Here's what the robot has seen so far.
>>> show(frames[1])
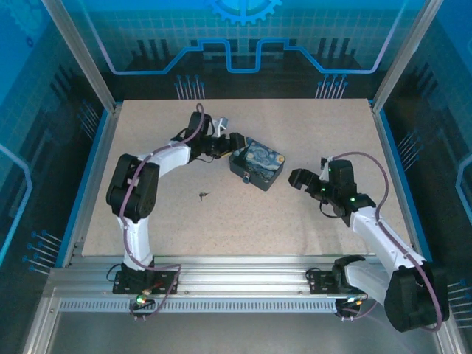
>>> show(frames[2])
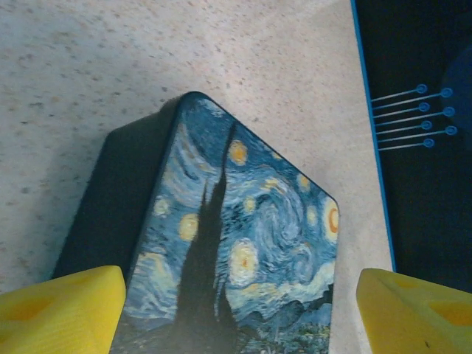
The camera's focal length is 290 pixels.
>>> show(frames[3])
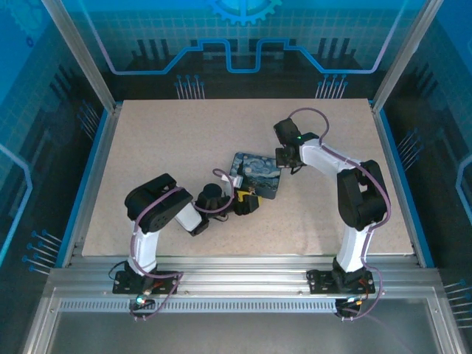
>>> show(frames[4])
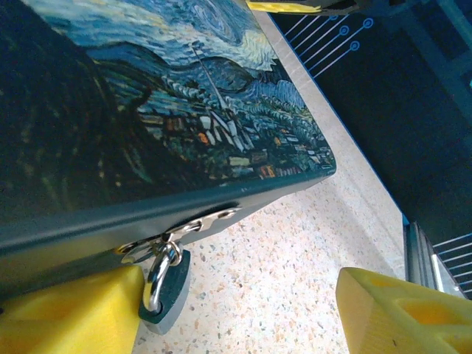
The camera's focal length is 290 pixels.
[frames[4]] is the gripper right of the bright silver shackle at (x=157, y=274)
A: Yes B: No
A
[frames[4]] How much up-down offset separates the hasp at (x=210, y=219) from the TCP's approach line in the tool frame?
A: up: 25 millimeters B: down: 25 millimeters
A
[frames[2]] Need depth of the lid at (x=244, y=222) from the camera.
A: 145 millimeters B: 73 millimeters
A
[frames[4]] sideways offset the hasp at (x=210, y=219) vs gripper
left: 8 millimeters
